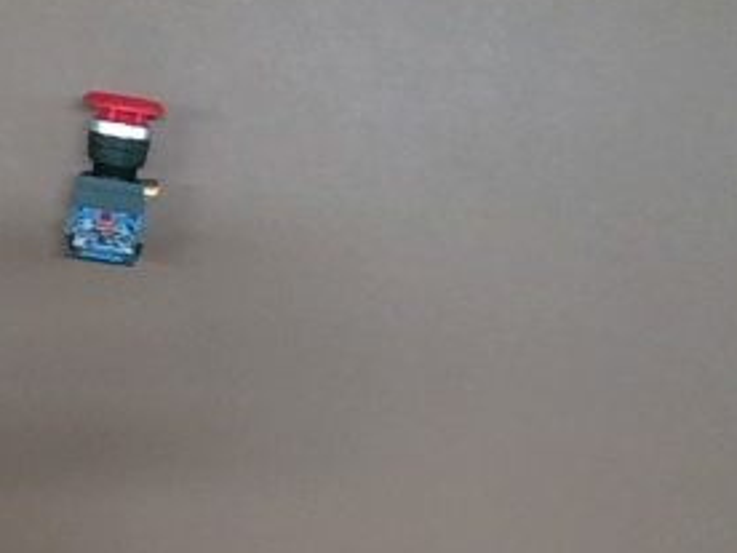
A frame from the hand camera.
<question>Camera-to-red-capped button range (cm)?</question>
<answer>The red-capped button sits about 49.2cm away.</answer>
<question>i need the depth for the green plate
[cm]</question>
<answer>I can't see the green plate here.</answer>
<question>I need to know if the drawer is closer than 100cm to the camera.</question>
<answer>I'd need a view that shows the drawer, and this one doesn't.</answer>
